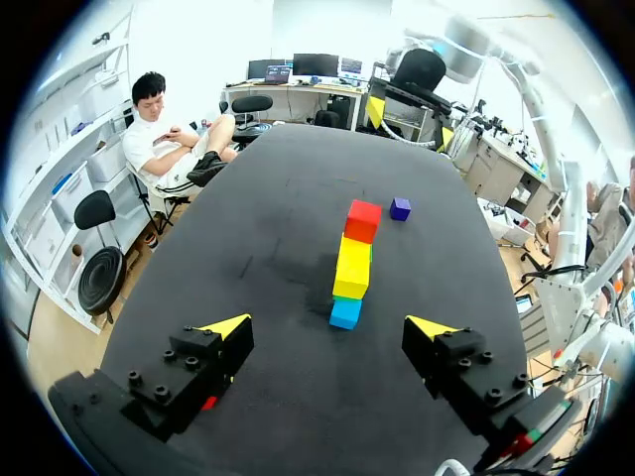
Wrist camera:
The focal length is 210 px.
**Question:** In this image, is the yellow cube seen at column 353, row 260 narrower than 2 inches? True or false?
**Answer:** True.

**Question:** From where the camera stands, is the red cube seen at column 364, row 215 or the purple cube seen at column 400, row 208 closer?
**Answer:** red cube

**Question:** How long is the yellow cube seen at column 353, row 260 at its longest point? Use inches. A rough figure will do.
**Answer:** 2

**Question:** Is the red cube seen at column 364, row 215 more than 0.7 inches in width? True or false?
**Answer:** True.

